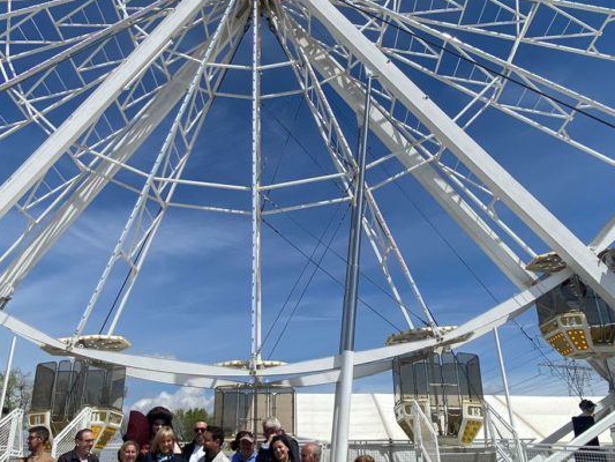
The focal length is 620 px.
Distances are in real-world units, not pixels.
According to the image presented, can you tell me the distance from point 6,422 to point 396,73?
36.1ft

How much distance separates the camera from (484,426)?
15035 mm

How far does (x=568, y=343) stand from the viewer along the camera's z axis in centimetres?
1414

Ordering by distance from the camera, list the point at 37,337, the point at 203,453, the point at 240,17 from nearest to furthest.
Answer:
the point at 203,453
the point at 37,337
the point at 240,17

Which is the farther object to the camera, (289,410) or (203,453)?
(289,410)

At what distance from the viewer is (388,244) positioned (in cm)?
1764

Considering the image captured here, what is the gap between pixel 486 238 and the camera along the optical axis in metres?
15.2

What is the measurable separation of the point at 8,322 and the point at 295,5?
11476 millimetres

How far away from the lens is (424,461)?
10.3 metres

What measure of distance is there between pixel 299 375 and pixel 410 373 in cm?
281

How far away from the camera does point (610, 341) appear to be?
13983 mm

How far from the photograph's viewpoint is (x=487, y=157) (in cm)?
1303

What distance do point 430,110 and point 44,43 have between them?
10025 millimetres

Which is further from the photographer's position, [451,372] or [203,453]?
[451,372]

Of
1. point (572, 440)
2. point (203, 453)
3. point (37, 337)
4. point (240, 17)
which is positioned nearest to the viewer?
point (203, 453)

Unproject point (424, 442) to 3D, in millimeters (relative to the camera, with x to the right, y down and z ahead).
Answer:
(2080, 3811, 11341)

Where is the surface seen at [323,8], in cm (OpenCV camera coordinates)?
(36, -514, 1450)

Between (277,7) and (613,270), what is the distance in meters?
10.9

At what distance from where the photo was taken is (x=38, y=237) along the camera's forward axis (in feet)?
52.4

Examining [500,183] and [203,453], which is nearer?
[203,453]

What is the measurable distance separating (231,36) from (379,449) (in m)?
12.2

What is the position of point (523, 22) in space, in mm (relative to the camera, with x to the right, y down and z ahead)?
(5365, -5200, 15854)

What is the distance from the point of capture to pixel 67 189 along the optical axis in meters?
16.0
